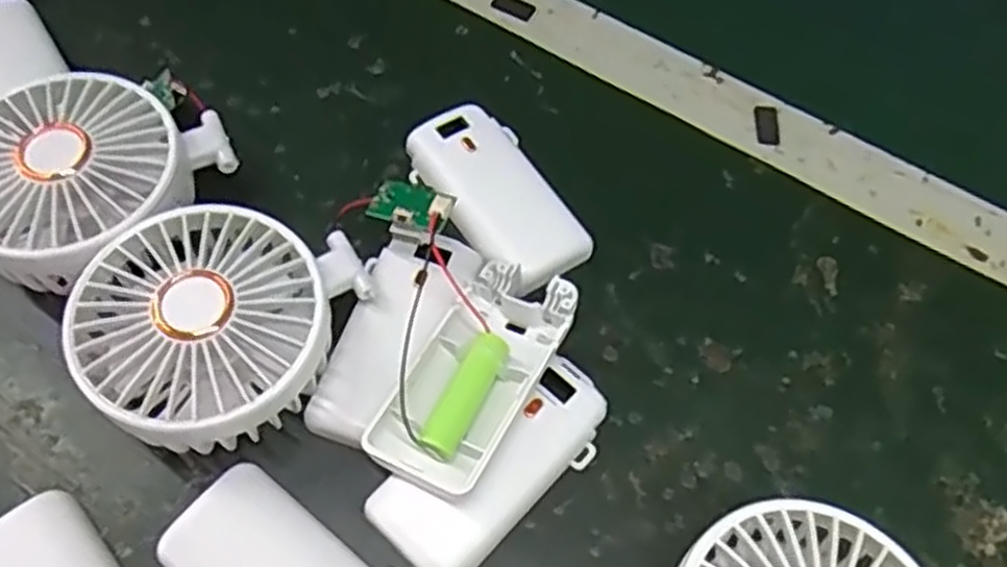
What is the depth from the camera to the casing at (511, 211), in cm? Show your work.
Edges: (437, 115), (557, 275)
Physical size across the line of sight ≈ 8.7 cm
Size in the image = √((557 − 437)² + (275 − 115)²) = 200 px
Focal length ≈ 820 px
Depth = focal length × physical size ÷ size in the image = 820 × 8.7 ÷ 200 = 35.7 cm
